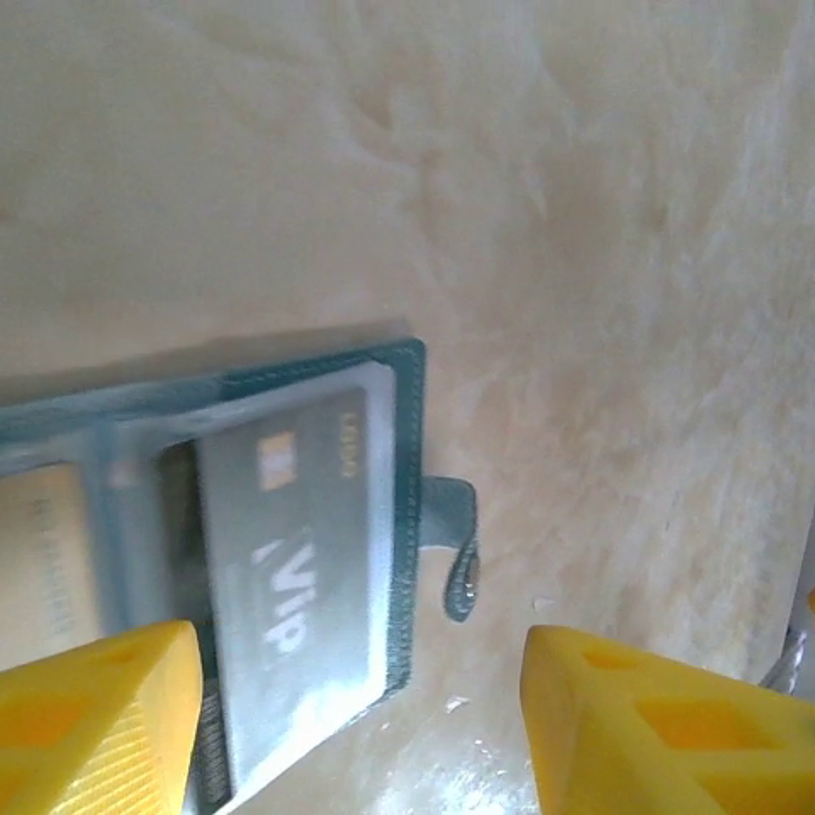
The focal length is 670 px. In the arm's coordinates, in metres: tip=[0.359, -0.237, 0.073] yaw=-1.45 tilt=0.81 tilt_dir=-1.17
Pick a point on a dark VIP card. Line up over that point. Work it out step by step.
Dark VIP card: at (286, 476)
Going straight down, the gripper lands at: (186, 552)
Gap right in the picture ≈ 0.023 m
Gap up in the picture ≈ 0.010 m
Picture right, in the arm's axes = (cos(yaw), sin(yaw)) = (cos(-1.45), sin(-1.45)) = (0.121, -0.993)
Picture up, in the arm's axes = (-sin(yaw), cos(yaw)) = (0.993, 0.121)
Move = gap right × picture right + gap up × picture up = 0.023 × (0.121, -0.993) + 0.010 × (0.993, 0.121) = (0.013, -0.022) m
New position = tip + move = (0.359, -0.237) + (0.013, -0.022) = (0.372, -0.259) m
Distance to move = √(0.013² + (-0.022)²) = 0.026 m
Lined up before the move (within 0.02 m)? 0.026 ≥ 0.02, so no
